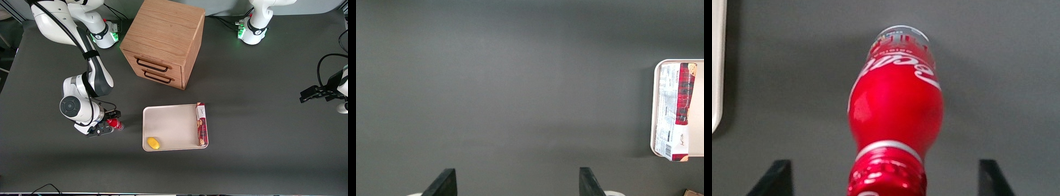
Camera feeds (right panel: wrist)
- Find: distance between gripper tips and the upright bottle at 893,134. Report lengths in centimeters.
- My estimate: 2.7 cm.
